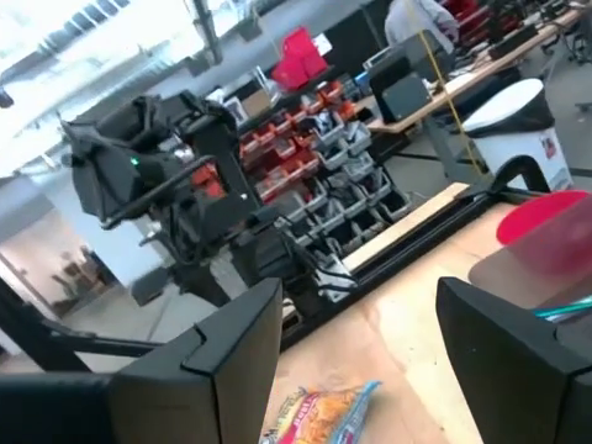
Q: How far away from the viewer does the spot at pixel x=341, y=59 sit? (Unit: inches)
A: 184.3 in
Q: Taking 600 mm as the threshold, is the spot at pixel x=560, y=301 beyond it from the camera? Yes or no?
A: no
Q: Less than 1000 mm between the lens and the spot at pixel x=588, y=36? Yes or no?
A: no
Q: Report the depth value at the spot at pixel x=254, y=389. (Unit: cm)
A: 7.9 cm
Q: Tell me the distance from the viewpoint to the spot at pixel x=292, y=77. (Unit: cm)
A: 219.5 cm
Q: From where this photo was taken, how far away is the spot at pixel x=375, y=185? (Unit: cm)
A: 231.5 cm
